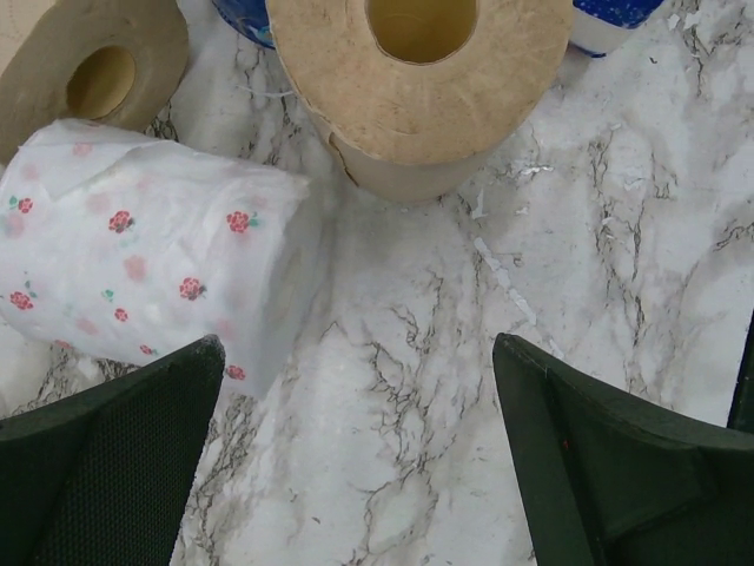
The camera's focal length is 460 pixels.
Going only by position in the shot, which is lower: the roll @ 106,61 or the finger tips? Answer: the finger tips
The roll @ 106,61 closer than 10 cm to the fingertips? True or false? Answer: false
